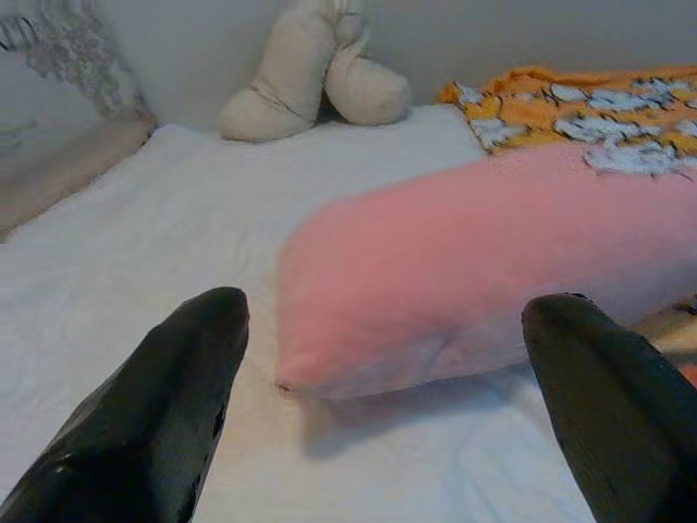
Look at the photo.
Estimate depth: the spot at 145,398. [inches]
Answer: 2.4
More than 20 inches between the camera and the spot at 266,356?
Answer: no
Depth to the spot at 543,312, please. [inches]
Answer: 3.7
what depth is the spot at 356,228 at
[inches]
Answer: 14.4
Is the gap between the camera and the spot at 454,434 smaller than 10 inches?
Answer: no
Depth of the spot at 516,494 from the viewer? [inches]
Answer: 11.4
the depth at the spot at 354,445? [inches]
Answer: 13.0
